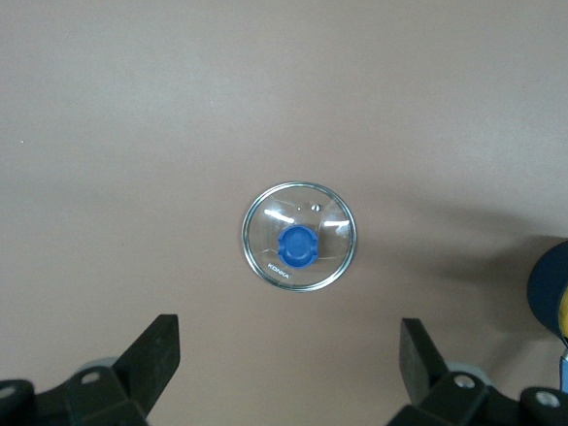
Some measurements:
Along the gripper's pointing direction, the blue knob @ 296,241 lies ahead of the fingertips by 35cm.
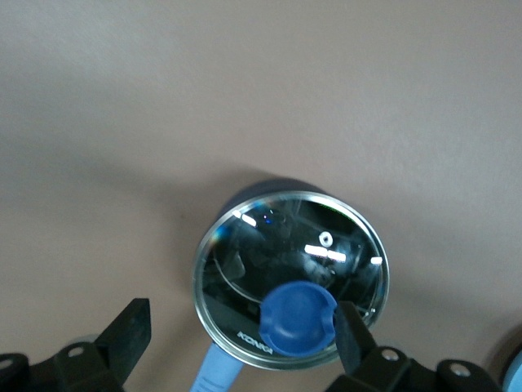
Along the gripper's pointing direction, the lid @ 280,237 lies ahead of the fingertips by 13cm.
